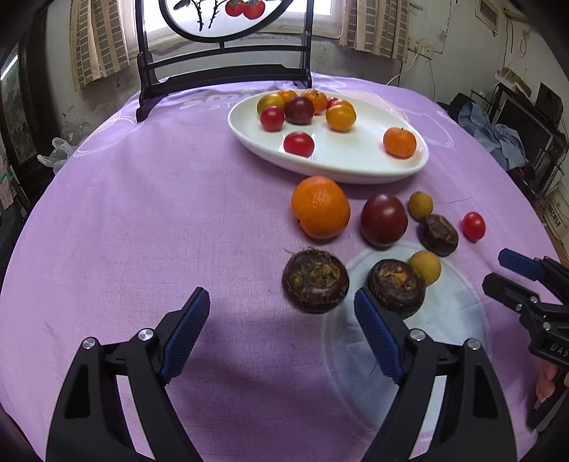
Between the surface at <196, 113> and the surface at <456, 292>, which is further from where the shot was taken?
the surface at <196, 113>
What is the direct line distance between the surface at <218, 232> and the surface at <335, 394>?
14.0 cm
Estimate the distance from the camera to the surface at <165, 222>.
16.8 cm
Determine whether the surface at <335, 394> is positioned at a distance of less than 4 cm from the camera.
no
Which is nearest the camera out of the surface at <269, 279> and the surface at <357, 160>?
the surface at <269, 279>
